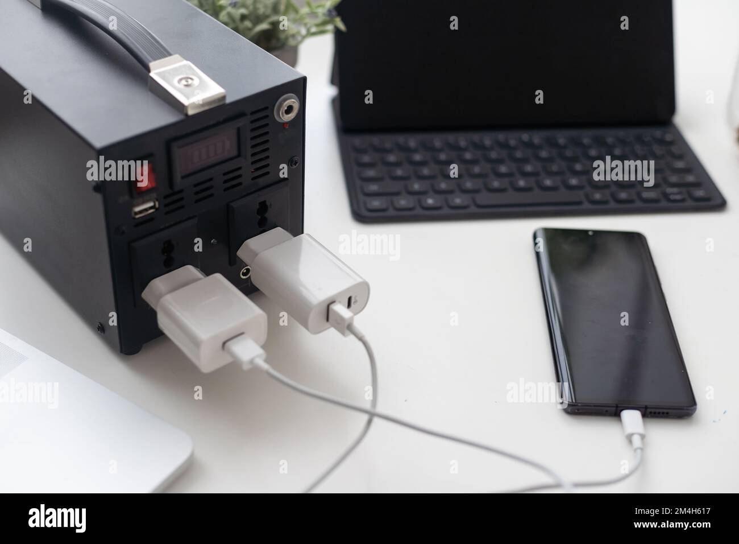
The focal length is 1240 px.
Is the black keyboard at column 519, row 174 more in the foreground than the white power adapter at column 304, row 279?
Answer: No
The white power adapter at column 304, row 279 to the black keyboard at column 519, row 174, how far? A rough figure will do.
Answer: 21 cm
Estimate how far from the lens the smartphone at column 610, row 325 is. A rough figure will do.
Answer: 65 cm
Which is closer to where the photo was taken from, the keyboard key at column 525, row 199 or the point at column 428, row 461?
Answer: The point at column 428, row 461
Please compute the straight-line distance between the smartphone at column 610, row 325 and the keyboard key at column 525, row 199. A rough figure will do.
Answer: 12 cm
